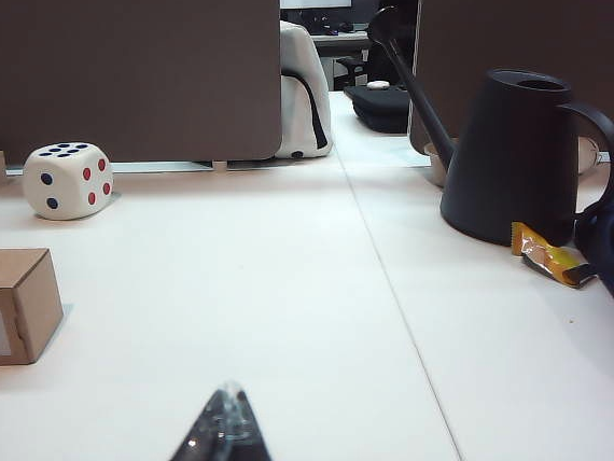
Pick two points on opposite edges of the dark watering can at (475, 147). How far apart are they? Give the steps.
True size ~ 17.9 cm
Opposite edges: (445, 219), (509, 70)
Size in the image = sqrt((509 - 445)**2 + (219 - 70)**2) = 162 px
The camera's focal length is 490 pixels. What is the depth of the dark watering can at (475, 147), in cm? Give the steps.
Distance from the camera = focal length * true size / size in the image = 490 * 17.9 / 162 = 54.1 cm
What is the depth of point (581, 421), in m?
0.309
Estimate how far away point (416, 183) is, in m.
0.712
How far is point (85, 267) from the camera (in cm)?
50.7
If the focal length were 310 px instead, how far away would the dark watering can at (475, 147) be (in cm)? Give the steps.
Distance from the camera = focal length * true size / size in the image = 310 * 17.9 / 162 = 34.3 cm
